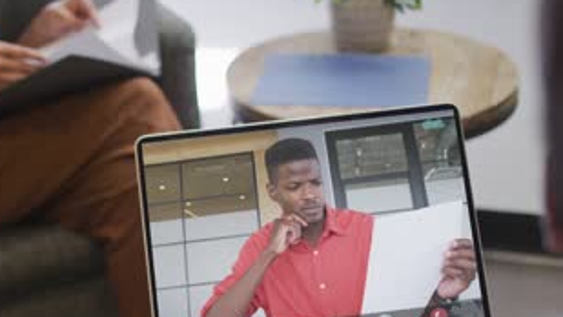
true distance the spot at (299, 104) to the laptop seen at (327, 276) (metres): 0.74
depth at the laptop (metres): 1.77
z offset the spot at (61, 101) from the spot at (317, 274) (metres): 0.68
